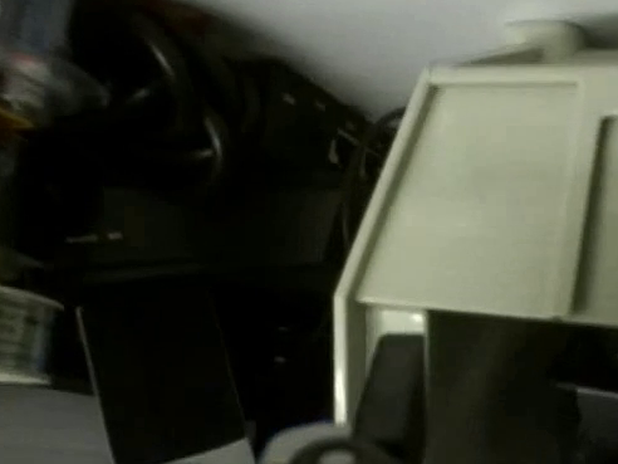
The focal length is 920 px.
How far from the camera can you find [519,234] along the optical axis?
205mm

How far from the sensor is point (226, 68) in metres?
0.314

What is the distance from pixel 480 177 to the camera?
0.711 feet

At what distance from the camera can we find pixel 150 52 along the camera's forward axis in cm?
29.6

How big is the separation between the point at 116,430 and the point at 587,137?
0.215 meters

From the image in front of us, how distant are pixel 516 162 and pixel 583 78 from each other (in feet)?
0.081

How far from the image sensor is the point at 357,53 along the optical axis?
298 mm

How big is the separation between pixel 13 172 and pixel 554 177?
0.491 ft

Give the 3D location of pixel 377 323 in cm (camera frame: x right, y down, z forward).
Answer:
(1.6, 2.2, 22.2)

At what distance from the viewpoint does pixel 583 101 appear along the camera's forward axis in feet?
0.678

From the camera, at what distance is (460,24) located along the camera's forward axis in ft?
0.848

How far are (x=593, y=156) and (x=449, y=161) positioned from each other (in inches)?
1.47

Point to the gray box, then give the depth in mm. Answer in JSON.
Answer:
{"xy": [481, 204], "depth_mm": 214}

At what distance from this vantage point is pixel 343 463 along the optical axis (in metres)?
0.112

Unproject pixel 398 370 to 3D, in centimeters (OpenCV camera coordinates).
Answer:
(1.4, 2.1, 14.3)

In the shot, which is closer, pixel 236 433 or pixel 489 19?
pixel 489 19
